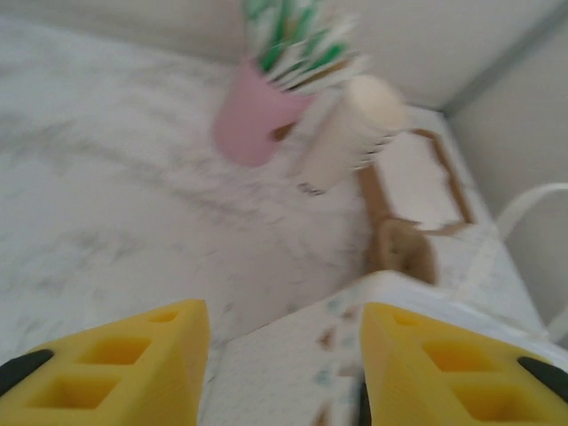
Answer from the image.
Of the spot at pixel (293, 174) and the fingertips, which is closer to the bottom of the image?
the fingertips
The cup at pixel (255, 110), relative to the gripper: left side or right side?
left
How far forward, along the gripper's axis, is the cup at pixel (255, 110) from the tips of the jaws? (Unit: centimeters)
37.8 centimeters
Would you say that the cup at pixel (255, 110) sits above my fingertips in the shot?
yes
